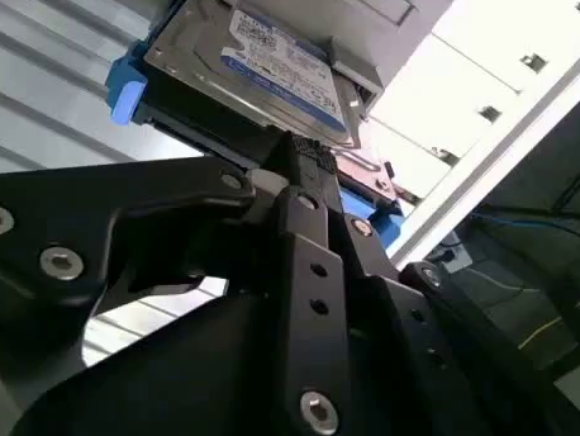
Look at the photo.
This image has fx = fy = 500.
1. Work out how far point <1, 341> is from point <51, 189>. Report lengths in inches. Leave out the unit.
1.0
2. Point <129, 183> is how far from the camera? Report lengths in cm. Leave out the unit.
9.3
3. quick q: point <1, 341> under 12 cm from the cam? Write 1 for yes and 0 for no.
1
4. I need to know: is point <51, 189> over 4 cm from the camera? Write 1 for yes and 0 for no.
1
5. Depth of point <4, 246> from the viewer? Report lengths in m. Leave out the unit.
0.068
